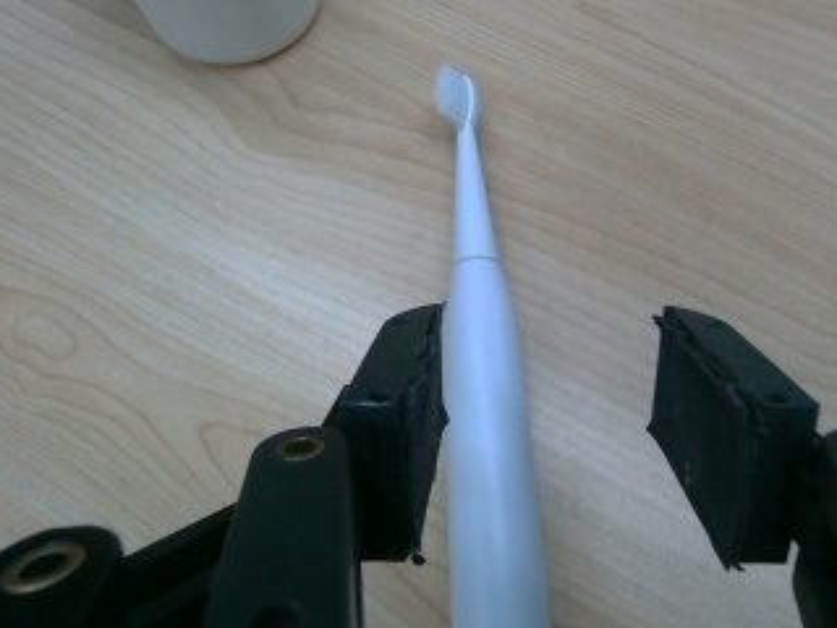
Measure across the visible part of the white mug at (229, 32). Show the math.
Real span ≈ 5.6 cm
Edges: (155, 32), (304, 32)
Span in the image = 304 − 155 = 149 px
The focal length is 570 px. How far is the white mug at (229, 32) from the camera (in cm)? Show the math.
Depth = focal length × real span / span in the image = 570 × 5.6 / 149 = 21.4 cm
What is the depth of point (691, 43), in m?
0.237
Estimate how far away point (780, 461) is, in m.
0.071
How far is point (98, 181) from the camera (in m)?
0.210
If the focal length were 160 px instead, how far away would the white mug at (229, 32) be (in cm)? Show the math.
Depth = focal length × real span / span in the image = 160 × 5.6 / 149 = 6.0 cm
